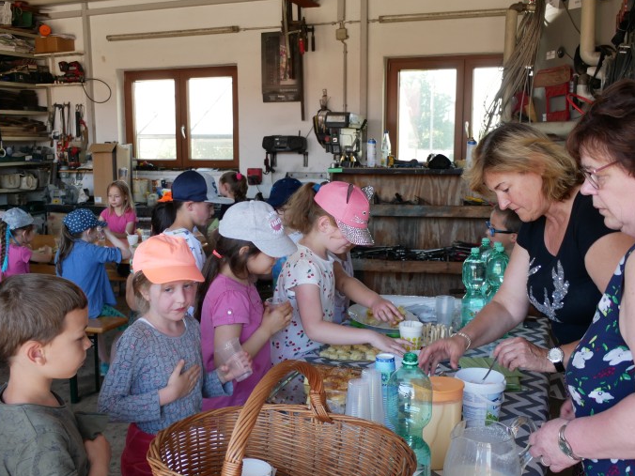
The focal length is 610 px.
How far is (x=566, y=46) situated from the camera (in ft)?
16.2

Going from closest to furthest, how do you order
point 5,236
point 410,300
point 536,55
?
point 410,300 → point 5,236 → point 536,55

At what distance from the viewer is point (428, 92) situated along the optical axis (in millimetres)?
7164

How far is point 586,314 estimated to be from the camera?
6.13 ft

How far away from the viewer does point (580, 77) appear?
462 centimetres

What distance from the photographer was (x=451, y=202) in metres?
4.92

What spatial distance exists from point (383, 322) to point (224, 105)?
5.91m

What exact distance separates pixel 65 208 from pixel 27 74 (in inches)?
86.9

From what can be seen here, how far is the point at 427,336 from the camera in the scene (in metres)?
2.36

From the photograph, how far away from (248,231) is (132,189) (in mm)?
6188

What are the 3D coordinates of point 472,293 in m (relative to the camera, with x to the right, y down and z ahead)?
(0.73, 0.26, 2.89)

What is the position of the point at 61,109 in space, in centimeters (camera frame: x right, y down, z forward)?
(-356, -179, 847)

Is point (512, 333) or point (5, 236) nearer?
point (512, 333)

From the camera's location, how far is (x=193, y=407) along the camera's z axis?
1.94 meters

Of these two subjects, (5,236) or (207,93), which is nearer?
(5,236)

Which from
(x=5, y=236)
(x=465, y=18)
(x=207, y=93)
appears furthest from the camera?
(x=207, y=93)

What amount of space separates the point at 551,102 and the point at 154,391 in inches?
171

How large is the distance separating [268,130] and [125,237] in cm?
262

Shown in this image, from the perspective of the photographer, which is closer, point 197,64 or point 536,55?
point 536,55

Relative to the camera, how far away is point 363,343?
2.20 m

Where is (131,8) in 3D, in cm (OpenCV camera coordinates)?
(-240, -295, 788)

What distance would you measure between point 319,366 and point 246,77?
6.17 metres

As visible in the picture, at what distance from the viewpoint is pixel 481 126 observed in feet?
21.2
